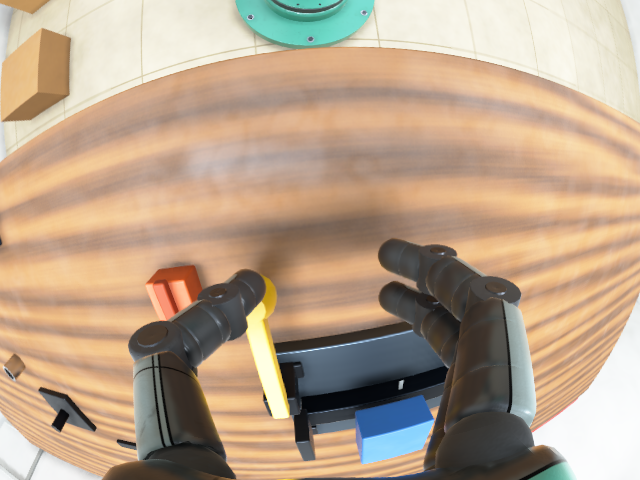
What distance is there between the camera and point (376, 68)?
15.1 cm

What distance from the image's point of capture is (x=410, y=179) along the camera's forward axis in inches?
7.10

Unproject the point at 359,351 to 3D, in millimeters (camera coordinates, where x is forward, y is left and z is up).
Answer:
(212, -33, -94)

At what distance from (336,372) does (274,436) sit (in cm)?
16.3

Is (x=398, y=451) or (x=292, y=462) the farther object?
(x=292, y=462)

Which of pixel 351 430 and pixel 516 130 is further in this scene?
pixel 351 430

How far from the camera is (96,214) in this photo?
16.0 cm

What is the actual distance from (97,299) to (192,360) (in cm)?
19.5

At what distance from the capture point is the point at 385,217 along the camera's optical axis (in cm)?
18.8

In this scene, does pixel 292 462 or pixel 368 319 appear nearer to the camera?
pixel 368 319

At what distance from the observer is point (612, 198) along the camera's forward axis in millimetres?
216

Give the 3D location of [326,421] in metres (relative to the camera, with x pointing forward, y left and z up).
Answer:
(0.214, -0.006, -0.172)

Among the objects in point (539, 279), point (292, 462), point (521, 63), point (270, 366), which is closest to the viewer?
point (270, 366)

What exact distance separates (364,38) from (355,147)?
991mm

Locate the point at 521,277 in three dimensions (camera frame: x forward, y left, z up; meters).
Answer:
(0.229, -0.216, -0.040)

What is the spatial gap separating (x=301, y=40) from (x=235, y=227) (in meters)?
0.927

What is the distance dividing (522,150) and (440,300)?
19.3 centimetres

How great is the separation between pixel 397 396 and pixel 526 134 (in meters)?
0.266

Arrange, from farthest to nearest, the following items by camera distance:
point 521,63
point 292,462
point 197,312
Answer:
point 521,63, point 292,462, point 197,312

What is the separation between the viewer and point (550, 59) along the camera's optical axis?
0.872 metres

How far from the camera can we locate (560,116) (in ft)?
0.561

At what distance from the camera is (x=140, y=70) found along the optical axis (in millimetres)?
760

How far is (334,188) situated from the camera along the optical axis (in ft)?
0.581
